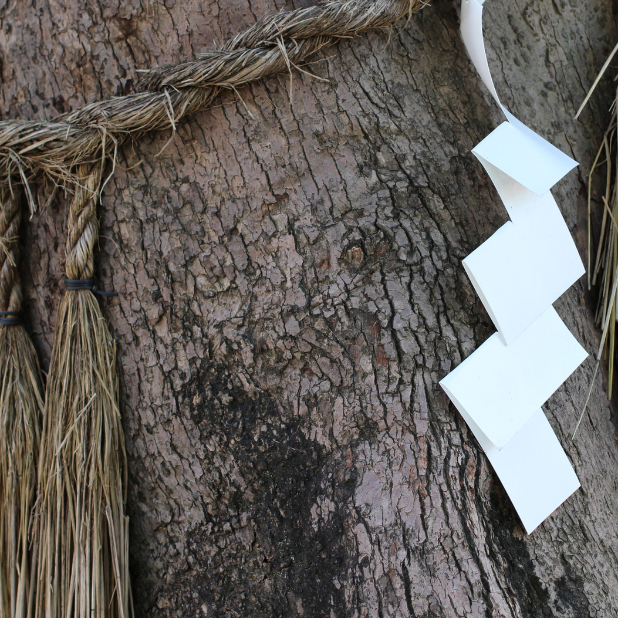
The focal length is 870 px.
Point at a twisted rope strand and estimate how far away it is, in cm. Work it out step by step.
Location: (7, 249)
Endpoints: (7, 186), (7, 310)
Size in the image = 310 - 186 = 124 px
Actual size ~ 8.1 cm
Depth = focal length * actual size / size in the image = 870 * 8.1 / 124 = 56.8 cm
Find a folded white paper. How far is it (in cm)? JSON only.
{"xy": [517, 304], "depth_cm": 54.6}
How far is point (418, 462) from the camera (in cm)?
50.8
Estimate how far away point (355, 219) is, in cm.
52.9
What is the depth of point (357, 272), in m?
0.52
